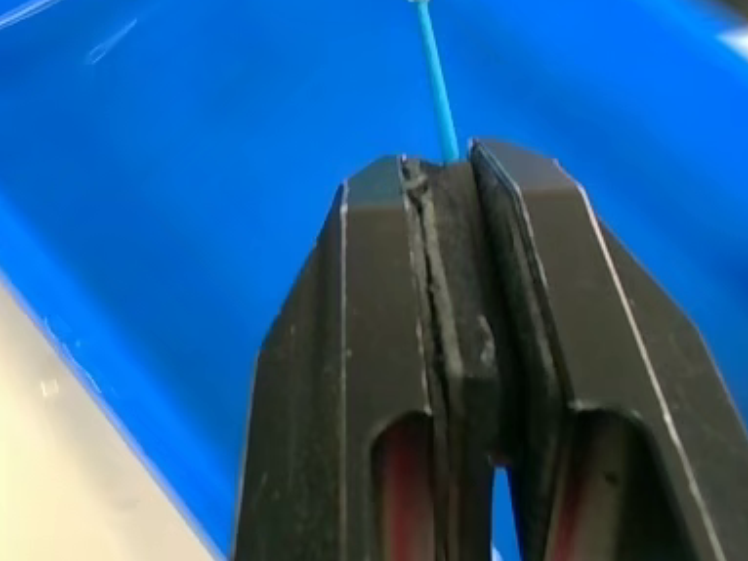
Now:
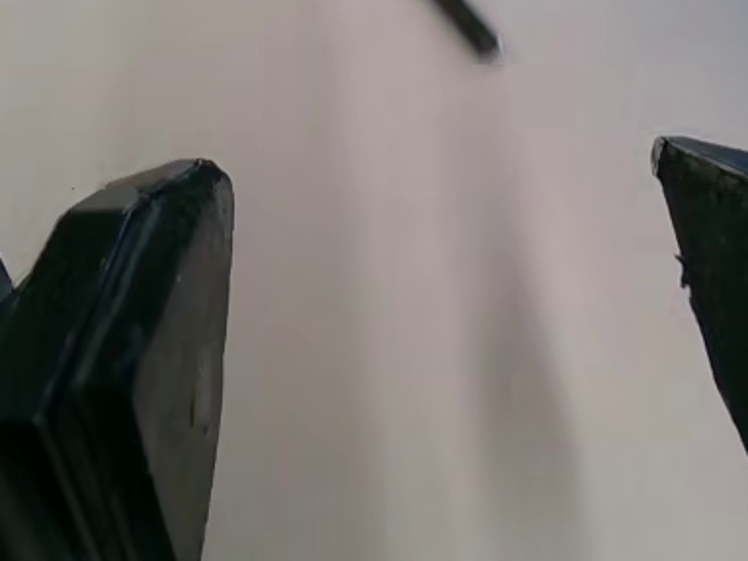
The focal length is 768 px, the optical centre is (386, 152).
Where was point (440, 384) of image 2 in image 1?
out of view
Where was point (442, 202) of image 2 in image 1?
out of view
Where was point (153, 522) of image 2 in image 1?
on the gripper
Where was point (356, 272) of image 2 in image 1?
out of view
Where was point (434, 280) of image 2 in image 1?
out of view
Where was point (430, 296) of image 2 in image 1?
out of view
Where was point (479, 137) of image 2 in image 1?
out of view
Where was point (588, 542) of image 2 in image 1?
out of view
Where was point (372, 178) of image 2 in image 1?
out of view
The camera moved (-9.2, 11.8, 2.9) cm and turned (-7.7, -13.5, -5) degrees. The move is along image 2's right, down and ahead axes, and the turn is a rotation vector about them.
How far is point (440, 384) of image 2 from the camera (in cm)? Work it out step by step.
Same point in image 1: out of view, so can't triangulate
Depth ≈ 16.2 cm
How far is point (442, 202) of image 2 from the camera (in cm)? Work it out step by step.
Same point in image 1: out of view, so can't triangulate
Depth ≈ 17.5 cm
